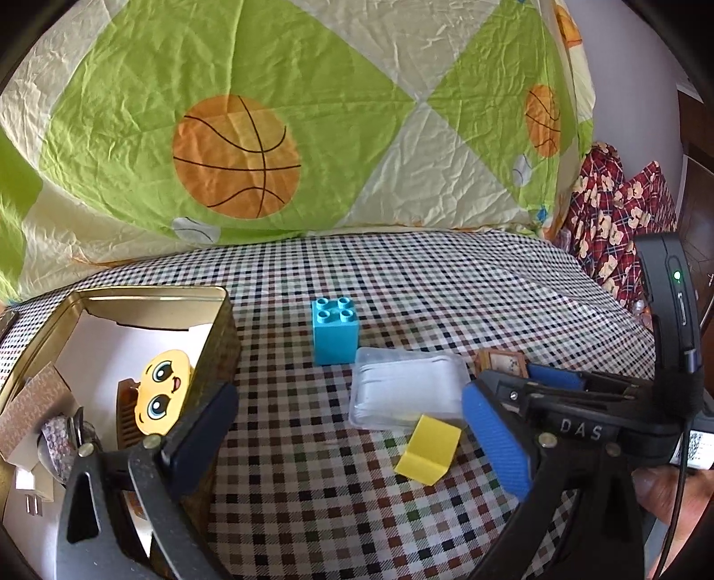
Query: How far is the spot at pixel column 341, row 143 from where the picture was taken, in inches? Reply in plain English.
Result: Roughly 11.5 inches.
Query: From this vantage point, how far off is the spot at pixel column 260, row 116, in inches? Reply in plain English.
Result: 9.5 inches.
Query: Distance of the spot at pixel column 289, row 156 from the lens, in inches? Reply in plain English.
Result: It's roughly 11.1 inches from the lens.
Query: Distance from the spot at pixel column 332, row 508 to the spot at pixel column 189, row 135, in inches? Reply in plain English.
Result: Close to 14.0 inches.
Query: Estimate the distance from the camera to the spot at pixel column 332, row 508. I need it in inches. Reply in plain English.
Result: About 4.5 inches from the camera.
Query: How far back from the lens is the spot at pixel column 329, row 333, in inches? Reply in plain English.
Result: Around 7.2 inches.
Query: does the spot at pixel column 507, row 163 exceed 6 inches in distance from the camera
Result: yes
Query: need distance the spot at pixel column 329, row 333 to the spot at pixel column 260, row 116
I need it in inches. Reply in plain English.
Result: Around 9.9 inches, point to point.
